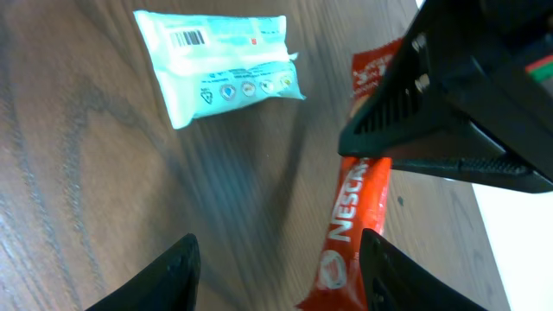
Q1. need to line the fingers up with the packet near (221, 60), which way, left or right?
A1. The answer is left.

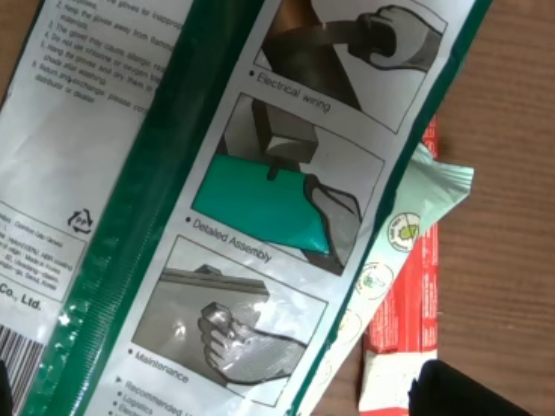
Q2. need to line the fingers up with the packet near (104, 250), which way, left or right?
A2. The answer is left.

